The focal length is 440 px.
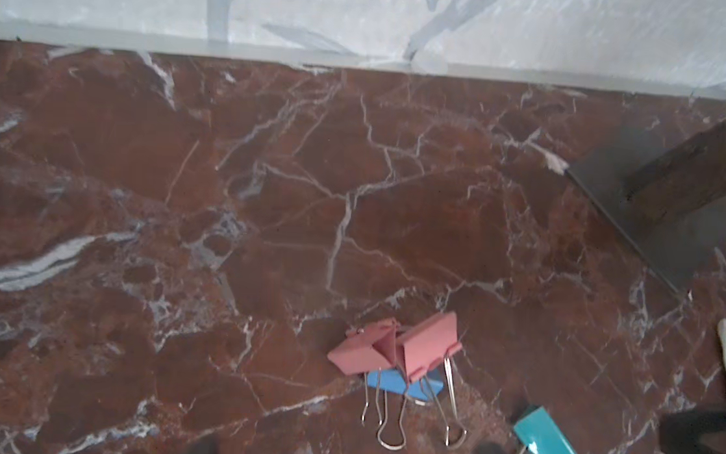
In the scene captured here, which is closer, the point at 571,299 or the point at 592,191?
the point at 571,299

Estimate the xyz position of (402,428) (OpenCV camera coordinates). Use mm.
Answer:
(25, 126, 296)

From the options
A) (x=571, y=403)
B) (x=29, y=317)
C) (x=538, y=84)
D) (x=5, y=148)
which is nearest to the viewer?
(x=29, y=317)

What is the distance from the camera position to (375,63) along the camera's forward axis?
0.459 m

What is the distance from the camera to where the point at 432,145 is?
0.415 metres

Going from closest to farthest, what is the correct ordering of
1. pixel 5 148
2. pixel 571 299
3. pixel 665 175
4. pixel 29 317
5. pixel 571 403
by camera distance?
pixel 29 317, pixel 5 148, pixel 571 403, pixel 571 299, pixel 665 175

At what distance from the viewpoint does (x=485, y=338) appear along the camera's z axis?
34.4 cm

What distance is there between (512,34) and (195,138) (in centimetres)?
35.8

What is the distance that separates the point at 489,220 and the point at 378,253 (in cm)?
11.4

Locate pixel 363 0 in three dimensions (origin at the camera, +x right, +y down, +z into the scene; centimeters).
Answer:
(0.0, -20.4, 41.7)

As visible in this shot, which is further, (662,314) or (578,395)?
(662,314)

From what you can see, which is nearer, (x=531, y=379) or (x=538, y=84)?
(x=531, y=379)

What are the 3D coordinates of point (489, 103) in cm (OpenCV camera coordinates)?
(13.1, -12.2, 46.4)

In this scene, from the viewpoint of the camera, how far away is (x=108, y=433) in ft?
0.806

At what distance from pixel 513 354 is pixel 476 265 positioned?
0.070 meters

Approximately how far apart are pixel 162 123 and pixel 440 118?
0.255 meters

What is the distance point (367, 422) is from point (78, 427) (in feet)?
0.564

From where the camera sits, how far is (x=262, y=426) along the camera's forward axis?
0.890ft

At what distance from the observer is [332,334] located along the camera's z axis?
1.015ft

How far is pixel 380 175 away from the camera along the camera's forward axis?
0.382 meters

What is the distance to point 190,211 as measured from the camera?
317 millimetres

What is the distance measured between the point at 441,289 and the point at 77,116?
0.309m

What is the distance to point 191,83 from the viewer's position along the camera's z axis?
0.367m
